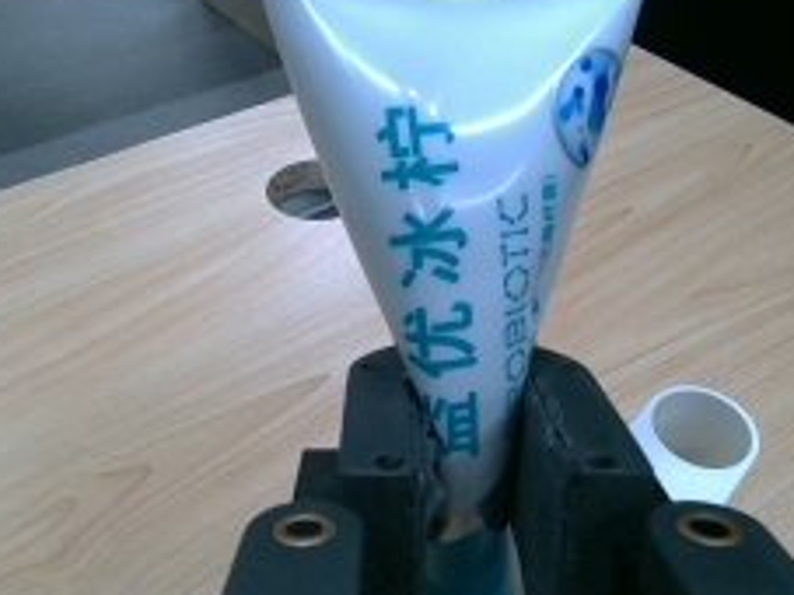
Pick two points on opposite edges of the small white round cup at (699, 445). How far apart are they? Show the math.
Physical size ≈ 2.4 cm
Endpoints: (653, 399), (737, 484)
Apparent size = √((737 - 653)² + (484 - 399)²) = 120 px
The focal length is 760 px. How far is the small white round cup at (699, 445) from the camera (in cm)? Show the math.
Depth = focal length · physical size / apparent size = 760 · 2.4 / 120 = 15.2 cm
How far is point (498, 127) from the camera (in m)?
0.073
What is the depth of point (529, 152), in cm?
7.5
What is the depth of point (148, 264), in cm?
32.9
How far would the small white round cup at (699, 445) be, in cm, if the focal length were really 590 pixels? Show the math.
Depth = focal length · physical size / apparent size = 590 · 2.4 / 120 = 11.8 cm
